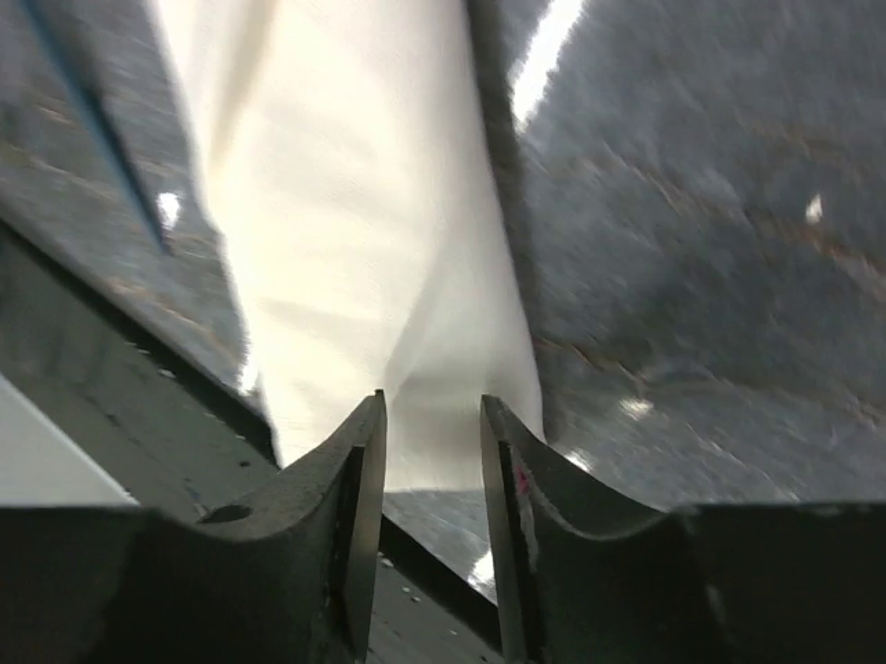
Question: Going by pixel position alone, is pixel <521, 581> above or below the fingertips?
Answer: Pixel <521, 581> appears below the fingertips in the photo.

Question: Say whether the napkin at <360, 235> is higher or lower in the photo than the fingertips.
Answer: The napkin at <360, 235> is higher in the photo.

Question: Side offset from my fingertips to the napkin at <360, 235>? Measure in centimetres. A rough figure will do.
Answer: Something like 2 centimetres left.

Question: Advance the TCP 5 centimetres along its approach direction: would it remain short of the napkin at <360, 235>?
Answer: No.

